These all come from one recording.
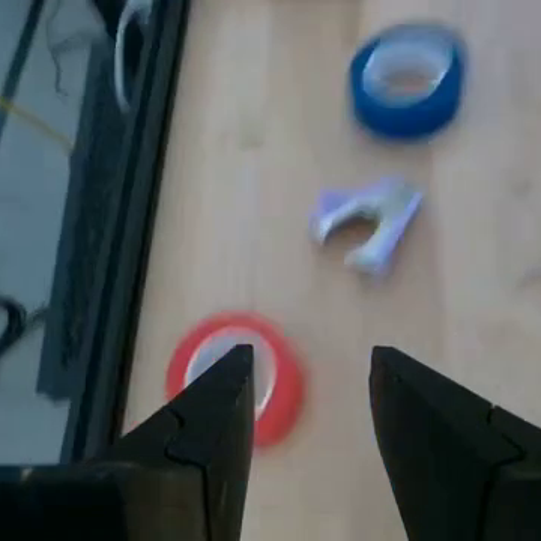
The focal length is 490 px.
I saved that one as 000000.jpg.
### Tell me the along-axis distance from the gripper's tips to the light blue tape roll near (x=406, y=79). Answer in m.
0.175 metres forward.

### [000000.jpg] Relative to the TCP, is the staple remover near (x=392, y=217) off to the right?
yep

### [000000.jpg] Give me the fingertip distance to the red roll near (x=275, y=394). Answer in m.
Roughly 0.100 metres.

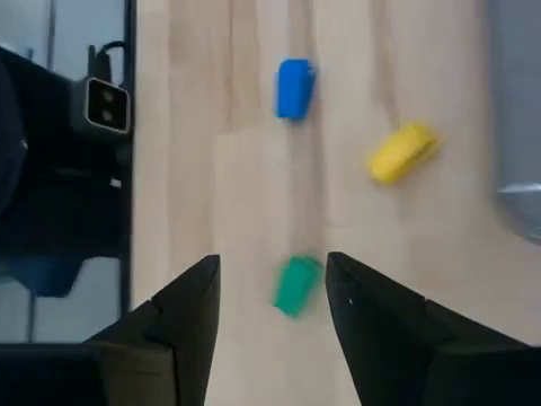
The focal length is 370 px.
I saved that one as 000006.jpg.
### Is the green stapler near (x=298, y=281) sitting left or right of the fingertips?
The green stapler near (x=298, y=281)? right.

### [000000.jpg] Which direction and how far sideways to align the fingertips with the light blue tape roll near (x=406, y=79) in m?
It comes to 0.063 metres right.

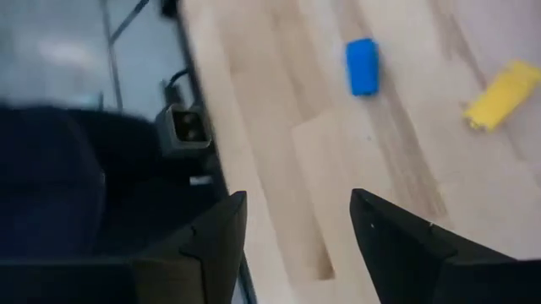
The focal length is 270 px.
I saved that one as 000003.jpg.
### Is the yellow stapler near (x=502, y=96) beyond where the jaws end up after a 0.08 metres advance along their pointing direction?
nope

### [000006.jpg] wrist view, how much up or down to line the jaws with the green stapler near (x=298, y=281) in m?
Offset is 0.066 metres down.

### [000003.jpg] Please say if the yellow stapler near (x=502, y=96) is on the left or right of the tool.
Should be right.

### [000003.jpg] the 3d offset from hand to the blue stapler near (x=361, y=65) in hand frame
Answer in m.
0.052 metres right, 0.047 metres up and 0.104 metres forward.

